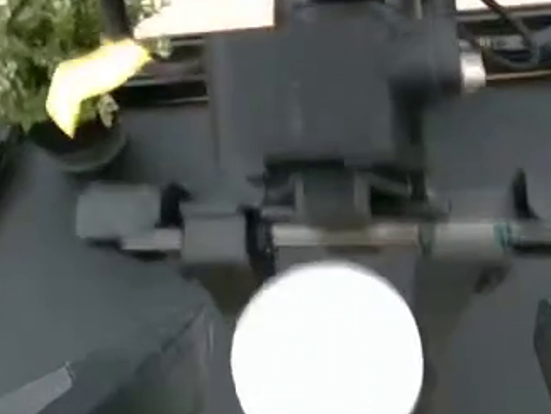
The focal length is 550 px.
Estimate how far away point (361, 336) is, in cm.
13.3
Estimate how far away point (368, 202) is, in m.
0.18
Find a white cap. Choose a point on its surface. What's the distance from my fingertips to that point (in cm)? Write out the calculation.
Where the fingertips would meet: at (373, 330), depth ≈ 11.0 cm
White cap: at (326, 350), depth ≈ 13.2 cm
Forward = object depth - fingertip depth = 13.2 - 11.0 = 2.2 cm
Right of the fingertips ≈ -0.9 cm
Down from the fingertips ≈ 0.9 cm
Total distance = sqrt(forward^2 + right^2 + down^2) = sqrt(2.2^2 + (-0.9)^2 + 0.9^2) = 2.5 cm
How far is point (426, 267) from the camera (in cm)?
17.1
